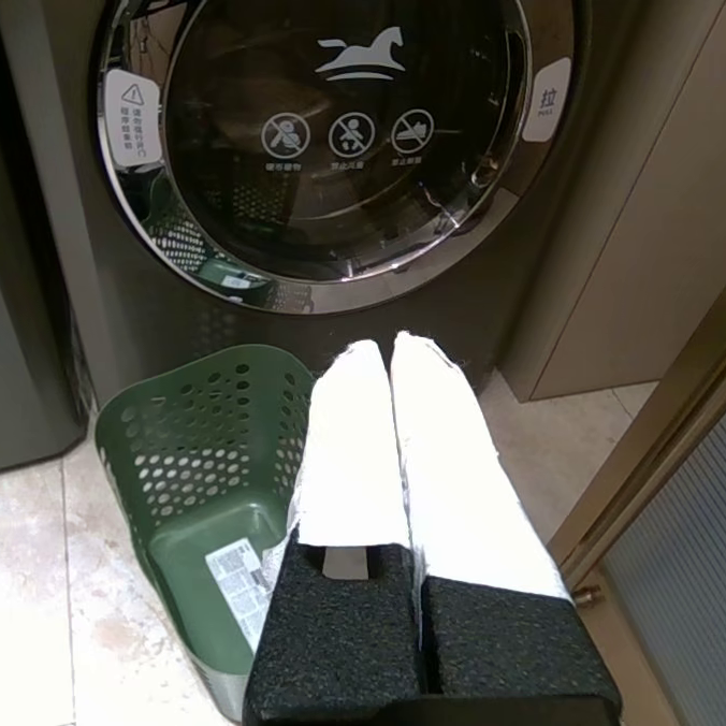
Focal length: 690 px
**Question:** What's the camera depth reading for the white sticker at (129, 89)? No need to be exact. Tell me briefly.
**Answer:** About 0.66 m from the camera.

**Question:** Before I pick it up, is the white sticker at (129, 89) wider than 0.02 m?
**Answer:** yes

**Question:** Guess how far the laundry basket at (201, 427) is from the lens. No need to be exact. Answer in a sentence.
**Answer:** I'd estimate 0.94 m.

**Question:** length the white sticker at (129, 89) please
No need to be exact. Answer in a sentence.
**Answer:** That's around 0.09 m.

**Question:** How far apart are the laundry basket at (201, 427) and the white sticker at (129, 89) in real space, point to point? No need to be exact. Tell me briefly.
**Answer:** About 0.44 m apart.

